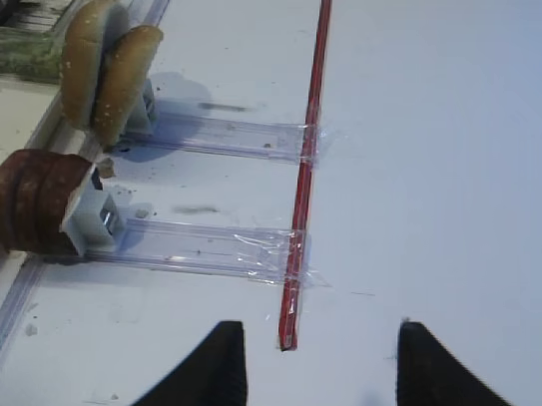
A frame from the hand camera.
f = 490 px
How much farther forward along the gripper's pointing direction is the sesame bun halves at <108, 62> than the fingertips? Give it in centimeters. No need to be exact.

23

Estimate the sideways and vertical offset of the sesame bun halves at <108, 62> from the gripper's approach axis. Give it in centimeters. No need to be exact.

left: 14, up: 5

